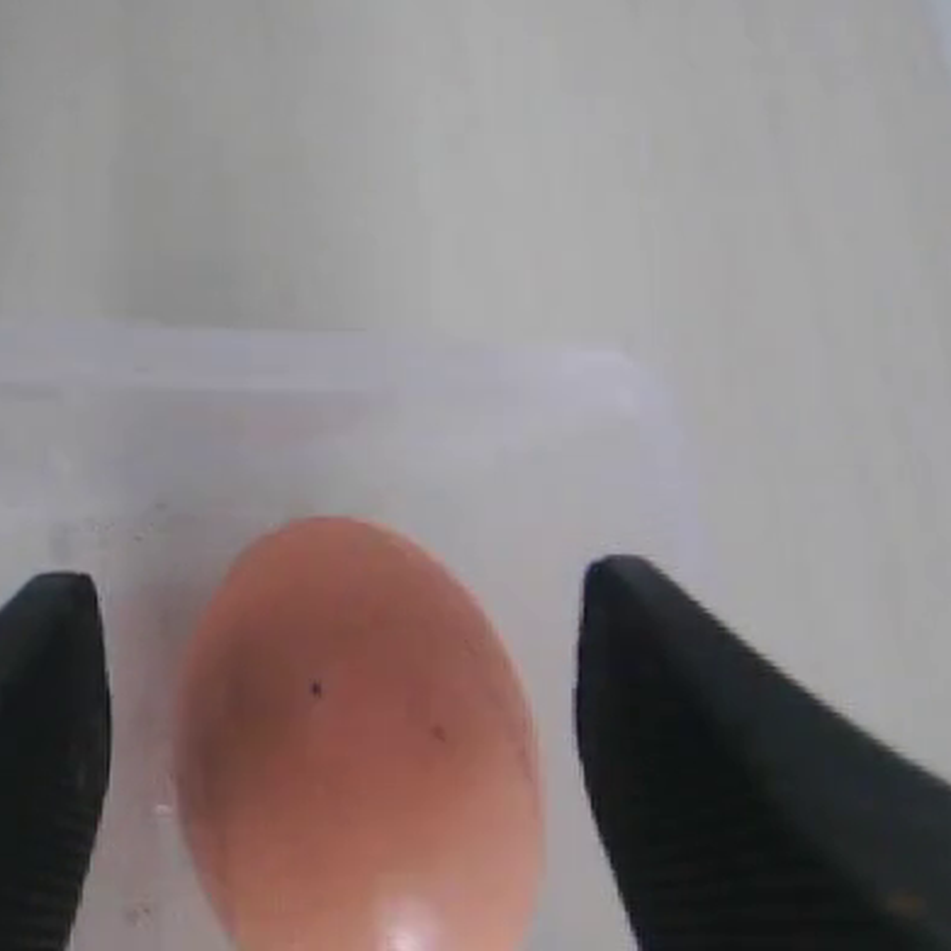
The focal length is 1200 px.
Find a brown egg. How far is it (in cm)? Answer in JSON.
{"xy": [358, 757], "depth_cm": 12.6}
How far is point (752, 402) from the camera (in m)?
0.263
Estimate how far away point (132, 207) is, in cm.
18.4
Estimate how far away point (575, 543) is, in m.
0.216
